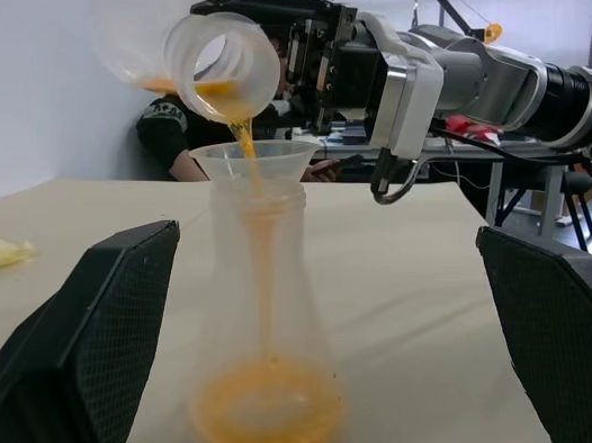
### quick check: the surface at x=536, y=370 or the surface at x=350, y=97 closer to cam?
The surface at x=536, y=370

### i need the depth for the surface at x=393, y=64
212mm

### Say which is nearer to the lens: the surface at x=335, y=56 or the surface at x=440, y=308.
The surface at x=335, y=56

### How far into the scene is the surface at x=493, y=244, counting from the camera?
94mm

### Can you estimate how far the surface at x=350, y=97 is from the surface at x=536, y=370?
176mm

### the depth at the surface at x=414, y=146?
234mm

